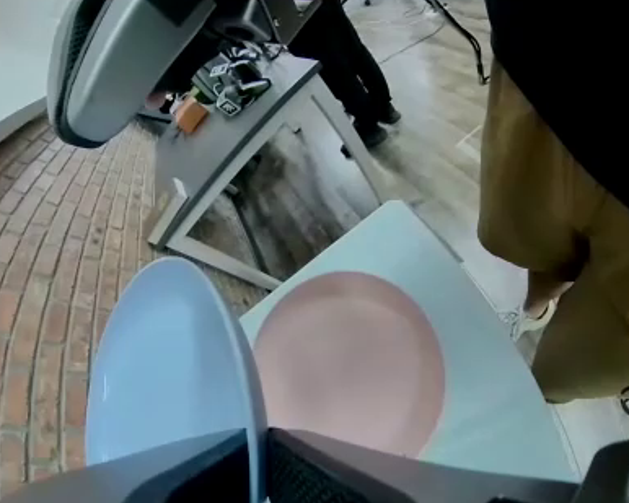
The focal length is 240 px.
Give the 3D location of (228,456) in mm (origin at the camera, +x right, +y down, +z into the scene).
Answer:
(-27, 71, 63)

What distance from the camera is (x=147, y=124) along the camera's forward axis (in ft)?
5.442

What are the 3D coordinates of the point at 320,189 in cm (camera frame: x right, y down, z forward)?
(3.9, -38.3, 158.1)

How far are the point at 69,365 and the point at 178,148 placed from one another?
1.083m

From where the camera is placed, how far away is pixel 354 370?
0.921ft

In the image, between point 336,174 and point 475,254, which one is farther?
point 336,174

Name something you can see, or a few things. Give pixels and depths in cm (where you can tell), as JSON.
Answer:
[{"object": "blue plate", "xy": [170, 371]}, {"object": "pink plate", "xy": [351, 362], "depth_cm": 28.7}, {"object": "table", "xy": [491, 386]}]

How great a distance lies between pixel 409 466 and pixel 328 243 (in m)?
1.334

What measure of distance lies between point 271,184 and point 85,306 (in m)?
1.577

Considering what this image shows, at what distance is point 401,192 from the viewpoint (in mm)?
1250

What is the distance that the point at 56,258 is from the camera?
447 mm

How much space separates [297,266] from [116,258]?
97.2 centimetres

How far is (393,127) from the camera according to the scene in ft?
4.755

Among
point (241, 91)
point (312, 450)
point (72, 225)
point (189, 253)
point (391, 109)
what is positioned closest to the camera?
point (312, 450)

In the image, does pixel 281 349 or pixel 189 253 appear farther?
pixel 189 253

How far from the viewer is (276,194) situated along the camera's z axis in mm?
1801

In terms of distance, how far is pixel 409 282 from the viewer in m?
0.299

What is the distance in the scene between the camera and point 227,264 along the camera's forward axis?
1.081 meters
